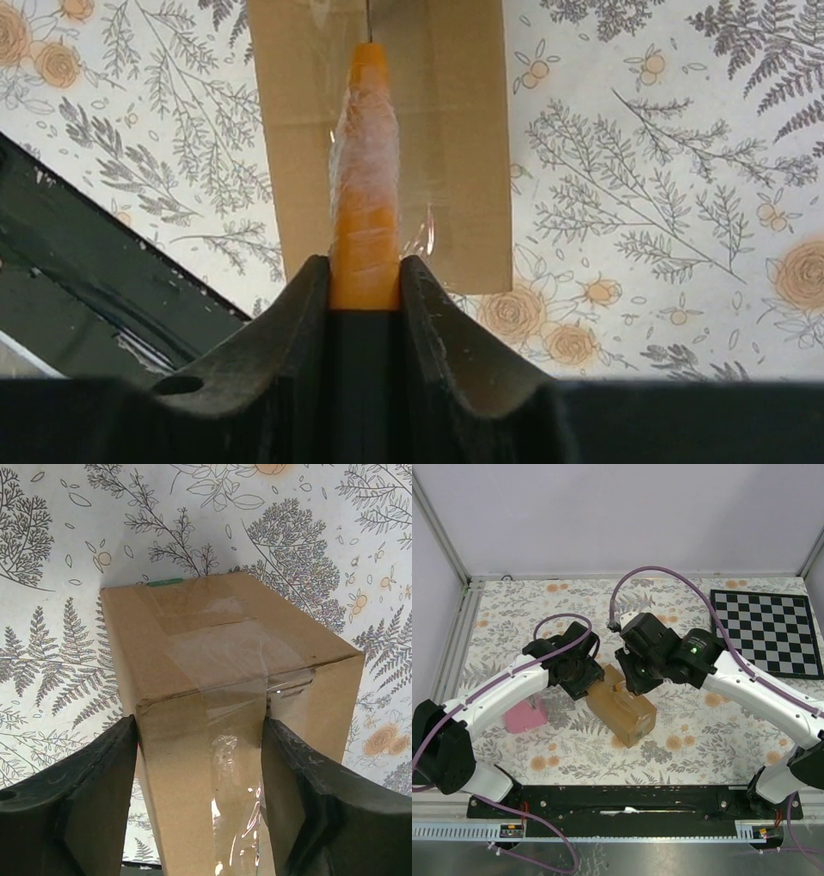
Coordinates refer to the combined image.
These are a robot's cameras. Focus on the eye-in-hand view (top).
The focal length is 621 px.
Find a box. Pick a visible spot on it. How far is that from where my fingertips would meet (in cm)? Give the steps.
Where the fingertips would meet: pixel (364, 265), depth ≈ 14.9 cm
Box: pixel (443, 53), depth ≈ 23.1 cm
Ahead = object depth - fingertip depth = 23.1 - 14.9 = 8.2 cm
Right of the fingertips ≈ 2.9 cm
Down from the fingertips ≈ -6.9 cm
Distance = √(ahead² + right² + down²) = √(8.2² + 2.9² + (-6.9)²) = 11.1 cm
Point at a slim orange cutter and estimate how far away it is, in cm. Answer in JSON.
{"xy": [364, 184], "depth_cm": 13.1}
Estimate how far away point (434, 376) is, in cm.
7.6
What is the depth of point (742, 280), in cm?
35.6
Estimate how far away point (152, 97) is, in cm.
37.7
